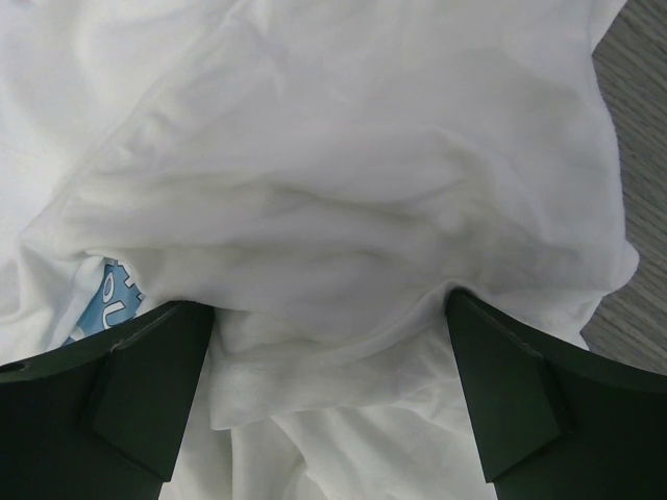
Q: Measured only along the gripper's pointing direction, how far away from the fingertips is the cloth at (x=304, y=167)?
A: 1.2 centimetres
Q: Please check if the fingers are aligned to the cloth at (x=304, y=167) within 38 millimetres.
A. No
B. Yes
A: A.
